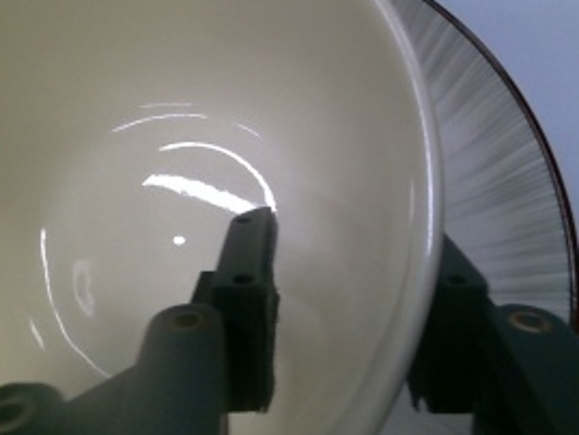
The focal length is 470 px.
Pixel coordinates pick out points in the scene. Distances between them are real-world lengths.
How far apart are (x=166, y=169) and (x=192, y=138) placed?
1.1cm

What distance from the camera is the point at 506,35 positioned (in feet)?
0.45

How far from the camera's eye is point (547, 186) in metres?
0.10

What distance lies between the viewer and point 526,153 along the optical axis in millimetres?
107

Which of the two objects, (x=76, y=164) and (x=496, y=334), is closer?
(x=496, y=334)

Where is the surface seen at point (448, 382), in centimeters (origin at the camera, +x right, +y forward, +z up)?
(2.4, 7.1, -2.5)

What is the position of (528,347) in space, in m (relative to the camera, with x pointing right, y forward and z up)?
(0.031, 0.061, -0.017)

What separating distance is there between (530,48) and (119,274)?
136 millimetres

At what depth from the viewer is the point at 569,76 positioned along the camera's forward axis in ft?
0.43

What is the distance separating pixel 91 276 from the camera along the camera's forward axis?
13.3 centimetres

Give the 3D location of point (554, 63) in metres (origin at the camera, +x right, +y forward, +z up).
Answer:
(0.076, 0.134, 0.044)

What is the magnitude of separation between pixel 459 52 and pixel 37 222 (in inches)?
4.86

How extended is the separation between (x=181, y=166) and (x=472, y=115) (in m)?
0.08

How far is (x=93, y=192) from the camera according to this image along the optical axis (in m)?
0.14

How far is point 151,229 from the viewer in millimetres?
134

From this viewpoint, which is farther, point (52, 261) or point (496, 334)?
point (52, 261)

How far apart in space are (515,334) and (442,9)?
0.274 ft

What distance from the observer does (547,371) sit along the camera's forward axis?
0.187 feet

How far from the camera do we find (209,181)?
0.13 metres

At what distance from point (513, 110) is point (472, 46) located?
1.8 cm
